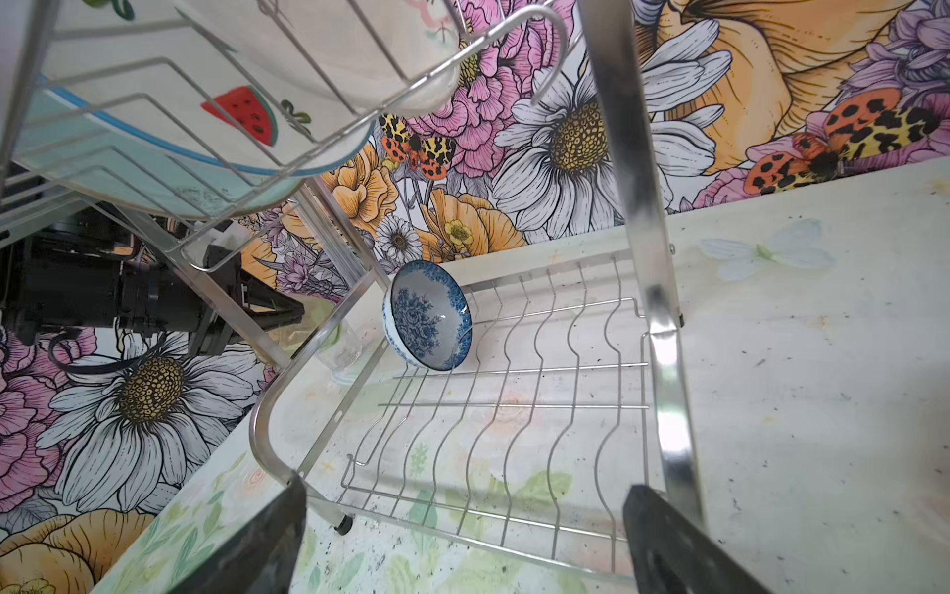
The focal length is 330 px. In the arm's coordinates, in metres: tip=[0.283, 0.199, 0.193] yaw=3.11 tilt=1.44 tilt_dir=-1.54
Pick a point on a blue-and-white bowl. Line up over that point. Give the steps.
Blue-and-white bowl: pixel (427, 316)
Spot straight below the gripper: below the picture
Gap right in the picture ≈ -0.101 m
Gap up in the picture ≈ 0.289 m
Picture right, in the arm's axes = (cos(yaw), sin(yaw)) = (cos(3.11), sin(3.11)) = (-1.000, 0.032)
Picture up, in the arm's axes = (-sin(yaw), cos(yaw)) = (-0.032, -1.000)
Move = gap right * picture right + gap up * picture up = -0.101 * (-1.000, 0.032) + 0.289 * (-0.032, -1.000) = (0.092, -0.292) m
Target = tip + move = (0.283, 0.199) + (0.092, -0.292) = (0.375, -0.093) m
Length of the move = sqrt(0.092^2 + (-0.292)^2) = 0.306 m
Already lined up (within 0.02 m)? 0.306 >= 0.02, so no
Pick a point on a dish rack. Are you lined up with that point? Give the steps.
Dish rack: pixel (559, 300)
Spot straight below the gripper: below the picture
Gap right in the picture ≈ 0.054 m
Gap up in the picture ≈ 0.327 m
Picture right, in the arm's axes = (cos(yaw), sin(yaw)) = (cos(3.11), sin(3.11)) = (-1.000, 0.032)
Picture up, in the arm's axes = (-sin(yaw), cos(yaw)) = (-0.032, -1.000)
Move = gap right * picture right + gap up * picture up = 0.054 * (-1.000, 0.032) + 0.327 * (-0.032, -1.000) = (-0.064, -0.325) m
Target = tip + move = (0.283, 0.199) + (-0.064, -0.325) = (0.219, -0.126) m
Length of the move = sqrt((-0.064)^2 + (-0.325)^2) = 0.331 m
Lined up (within 0.02 m)? 0.331 >= 0.02, so no
